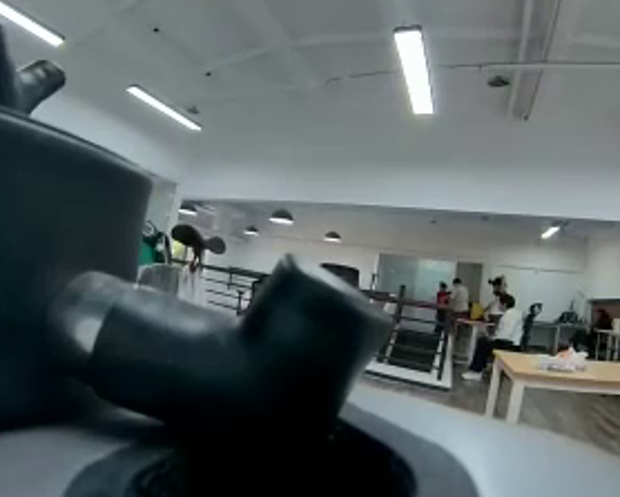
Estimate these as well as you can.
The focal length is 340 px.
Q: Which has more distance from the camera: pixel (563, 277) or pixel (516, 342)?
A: pixel (563, 277)
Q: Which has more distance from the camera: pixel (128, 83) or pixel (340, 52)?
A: pixel (128, 83)
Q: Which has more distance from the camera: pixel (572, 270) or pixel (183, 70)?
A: pixel (572, 270)
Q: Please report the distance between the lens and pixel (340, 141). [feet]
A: roughly 16.7 feet
